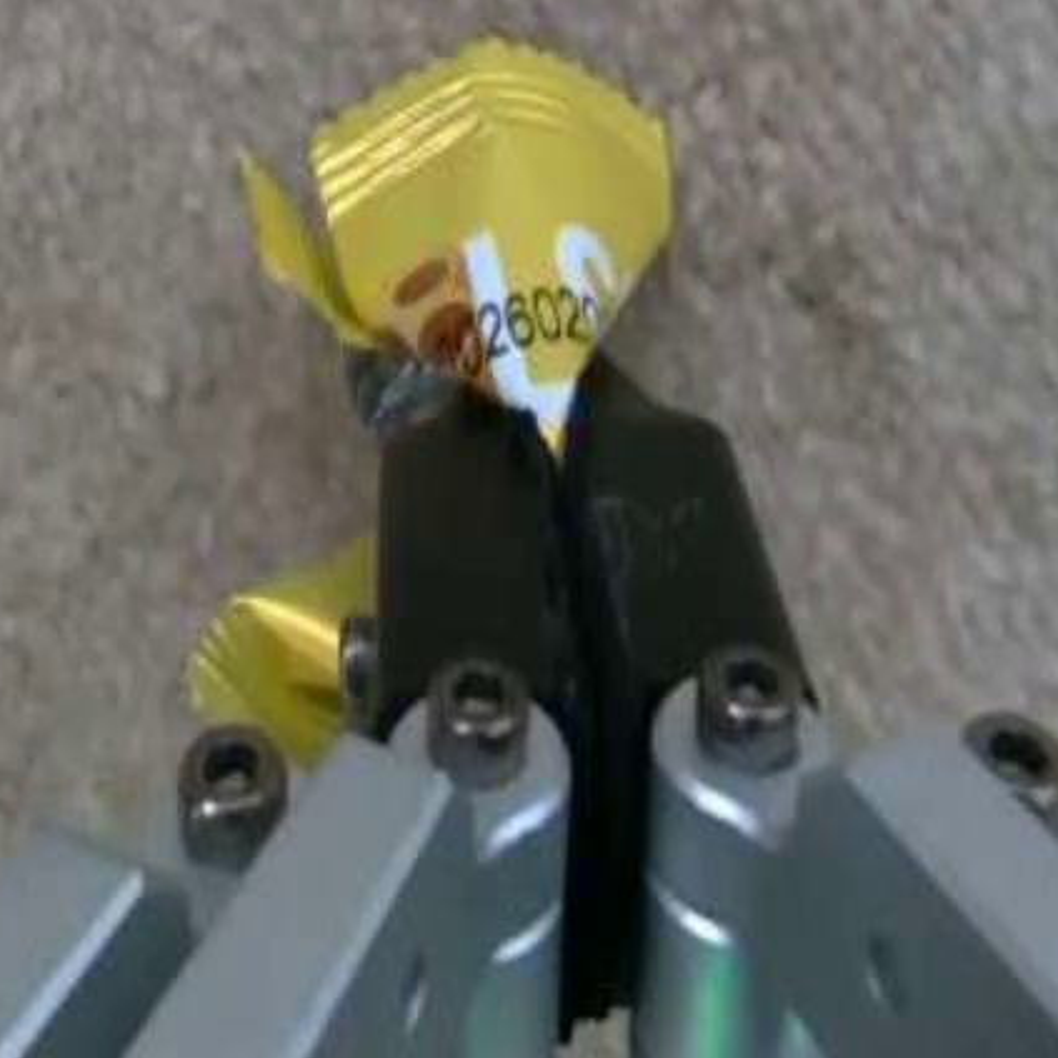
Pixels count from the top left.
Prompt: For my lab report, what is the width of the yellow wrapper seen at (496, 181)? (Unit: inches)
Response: roughly 1.3 inches

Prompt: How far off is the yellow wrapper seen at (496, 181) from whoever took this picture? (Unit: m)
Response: roughly 0.115 metres

